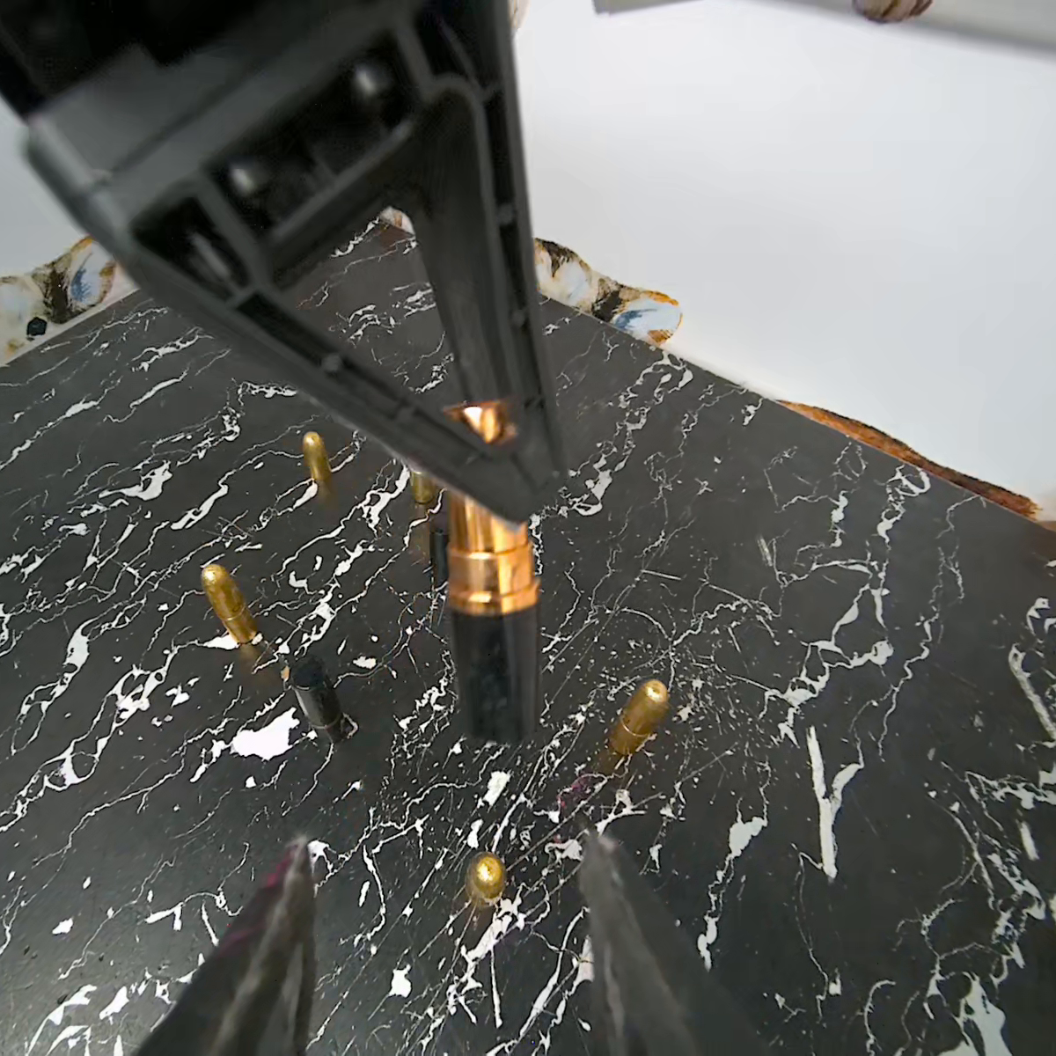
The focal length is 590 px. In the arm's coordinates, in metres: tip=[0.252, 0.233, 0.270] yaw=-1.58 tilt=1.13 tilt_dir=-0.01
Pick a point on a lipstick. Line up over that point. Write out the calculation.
Lipstick: at (490, 630)
Spot straight below the gripper: (461, 980)
Error right in the image ≈ 0.007 m
Error up in the image ≈ 0.040 m
Image right, in the arm's axes = (cos(yaw), sin(yaw)) = (cos(-1.58), sin(-1.58)) = (-0.009, -1.000)
Image up, in the arm's axes = (-sin(yaw), cos(yaw)) = (1.000, -0.009)
Move = error right × image right + error up × image up = 0.007 × (-0.009, -1.000) + 0.040 × (1.000, -0.009) = (0.040, -0.007) m
Target = tip + move = (0.252, 0.233) + (0.040, -0.007) = (0.292, 0.226) m
Distance to move = √(0.040² + (-0.007)²) = 0.041 m
Lined up to begin with (within 0.02 m)? 0.041 ≥ 0.02, so no
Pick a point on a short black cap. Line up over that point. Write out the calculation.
Short black cap: at (319, 700)
Spot straight below the gripper: (461, 980)
Error right in the image ≈ -0.076 m
Error up in the image ≈ 0.110 m
Image right, in the arm's axes = (cos(yaw), sin(yaw)) = (cos(-1.58), sin(-1.58)) = (-0.009, -1.000)
Image up, in the arm's axes = (-sin(yaw), cos(yaw)) = (1.000, -0.009)
Move = error right × image right + error up × image up = -0.076 × (-0.009, -1.000) + 0.110 × (1.000, -0.009) = (0.111, 0.075) m
Target = tip + move = (0.252, 0.233) + (0.111, 0.075) = (0.363, 0.308) m
Distance to move = √(0.111² + 0.075²) = 0.134 m
Lined up to begin with (within 0.02 m)? 0.134 ≥ 0.02, so no
